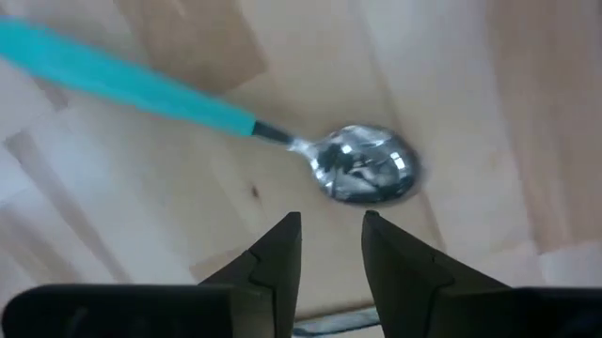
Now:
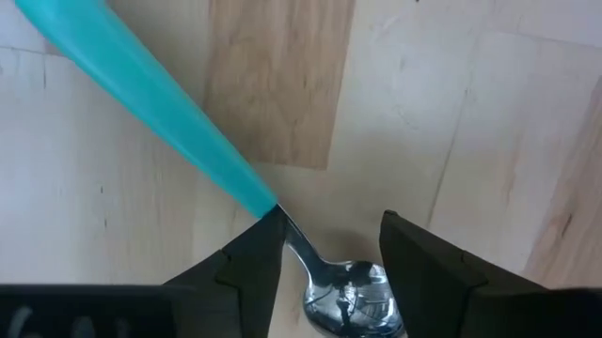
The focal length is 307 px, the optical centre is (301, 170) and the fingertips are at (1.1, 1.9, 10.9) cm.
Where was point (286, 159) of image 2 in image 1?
[237, 81]
